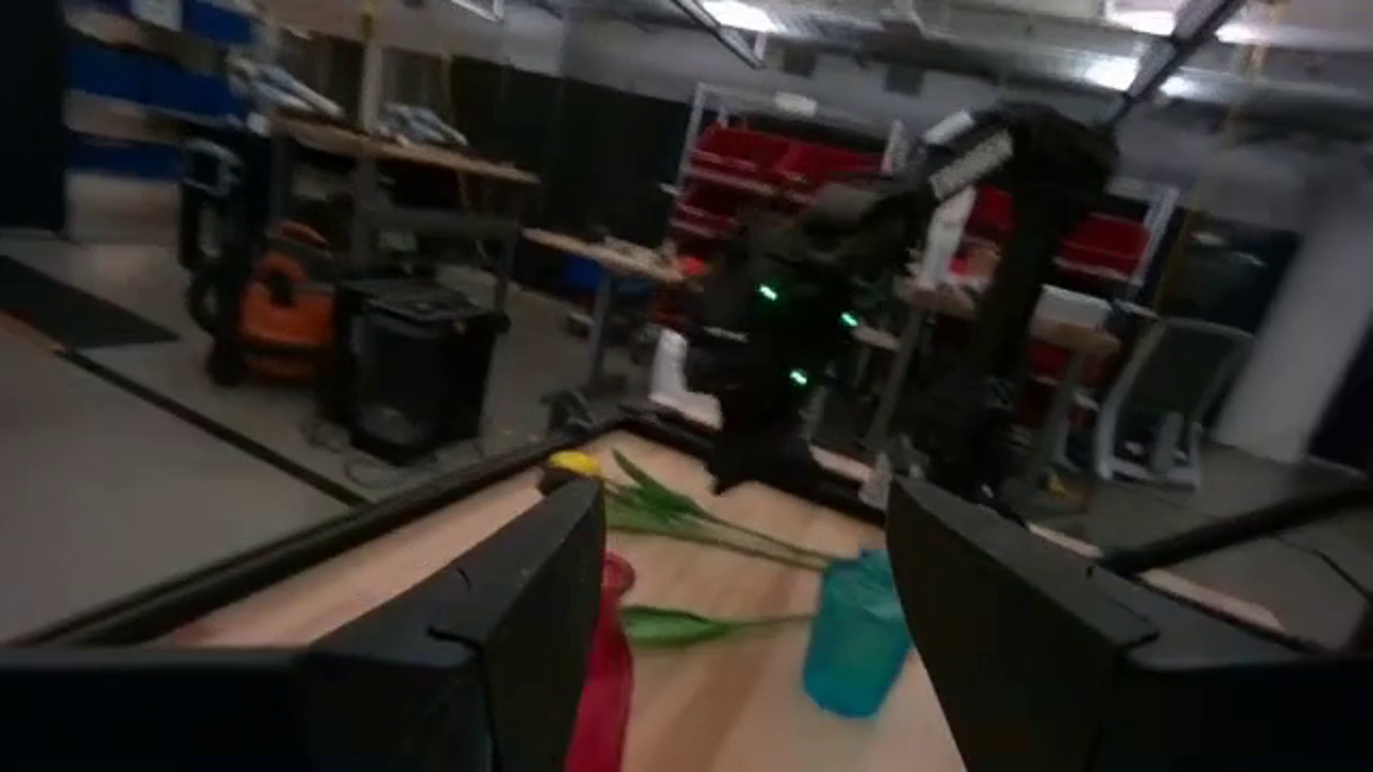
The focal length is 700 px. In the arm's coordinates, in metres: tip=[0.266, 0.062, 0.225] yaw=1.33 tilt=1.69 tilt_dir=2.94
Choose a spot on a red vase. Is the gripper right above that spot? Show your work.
Red vase: at (608, 689)
Spot straight below the gripper: below the image
Gap right in the image ~ -0.005 m
Gap up in the image ~ 0.187 m
Image right, in the arm's axes = (cos(yaw), sin(yaw)) = (cos(1.33), sin(1.33)) = (0.238, 0.971)
Image up, in the arm's axes = (-sin(yaw), cos(yaw)) = (-0.971, 0.238)
Move = gap right * image right + gap up * image up = -0.005 * (0.238, 0.971) + 0.187 * (-0.971, 0.238) = (-0.183, 0.040) m
Target = tip + move = (0.266, 0.062) + (-0.183, 0.040) = (0.083, 0.102) m
Length of the move = sqrt((-0.183)**2 + 0.040**2) = 0.187 m
Lined up (within 0.02 m)? 0.187 >= 0.02, so no
